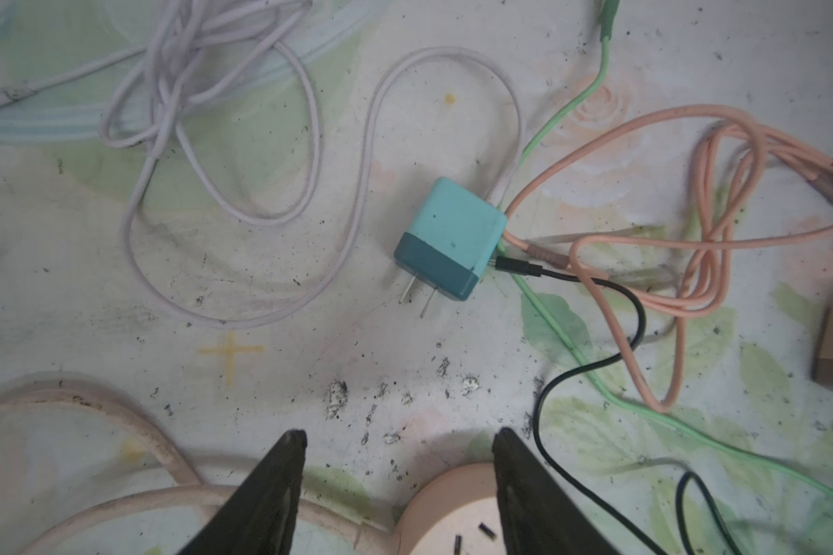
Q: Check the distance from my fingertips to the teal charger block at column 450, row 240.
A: Around 3in
